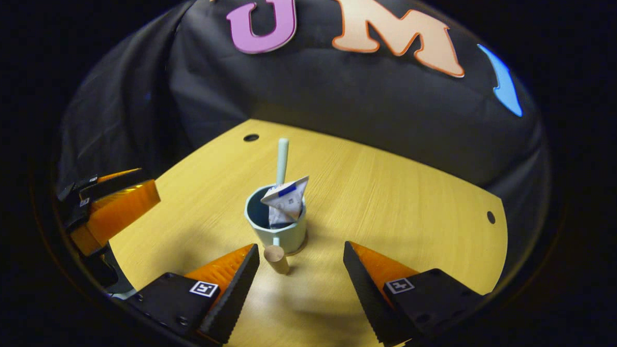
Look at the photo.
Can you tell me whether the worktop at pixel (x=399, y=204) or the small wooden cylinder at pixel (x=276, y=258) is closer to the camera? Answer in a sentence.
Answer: The nearer to the camera, of the worktop at pixel (x=399, y=204) and the small wooden cylinder at pixel (x=276, y=258), is the small wooden cylinder.
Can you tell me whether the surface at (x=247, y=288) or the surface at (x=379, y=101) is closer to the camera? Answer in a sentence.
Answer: The nearer to the camera, of the surface at (x=247, y=288) and the surface at (x=379, y=101), is the surface at (x=247, y=288).
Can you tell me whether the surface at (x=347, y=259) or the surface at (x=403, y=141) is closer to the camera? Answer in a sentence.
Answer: The nearer to the camera, of the surface at (x=347, y=259) and the surface at (x=403, y=141), is the surface at (x=347, y=259).
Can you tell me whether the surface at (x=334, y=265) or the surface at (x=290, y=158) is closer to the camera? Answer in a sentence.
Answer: The nearer to the camera, of the surface at (x=334, y=265) and the surface at (x=290, y=158), is the surface at (x=334, y=265).
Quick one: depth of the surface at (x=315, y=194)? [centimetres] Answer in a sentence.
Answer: In this image, the depth of the surface at (x=315, y=194) is roughly 36 cm.
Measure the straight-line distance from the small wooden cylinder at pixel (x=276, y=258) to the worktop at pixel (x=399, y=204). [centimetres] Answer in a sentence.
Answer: The vector from the small wooden cylinder at pixel (x=276, y=258) to the worktop at pixel (x=399, y=204) has a length of 30 cm.
